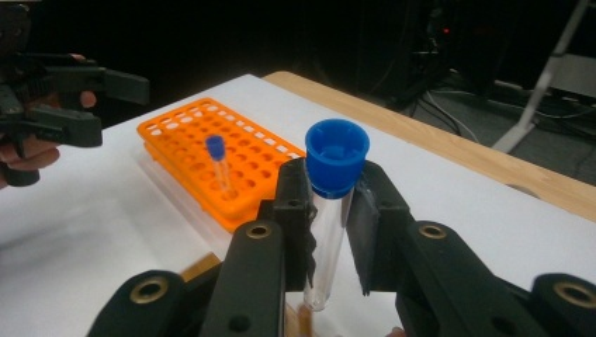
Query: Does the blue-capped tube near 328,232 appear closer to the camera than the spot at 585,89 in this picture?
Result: Yes
